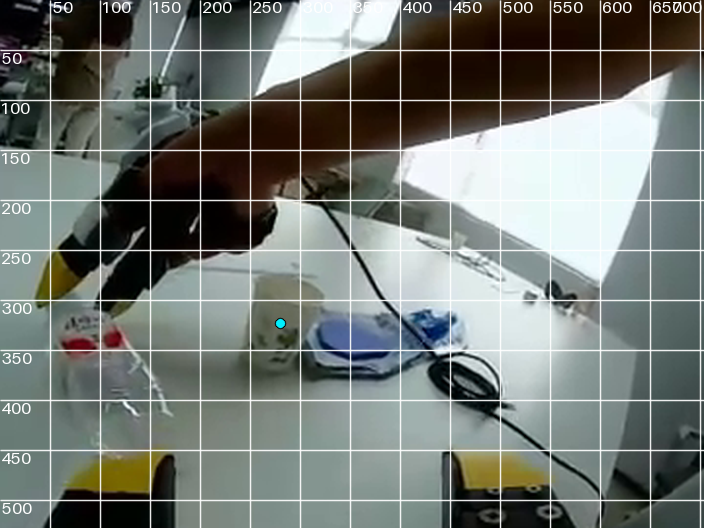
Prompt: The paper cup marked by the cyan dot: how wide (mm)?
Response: 56

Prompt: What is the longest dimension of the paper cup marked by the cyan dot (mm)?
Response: 100

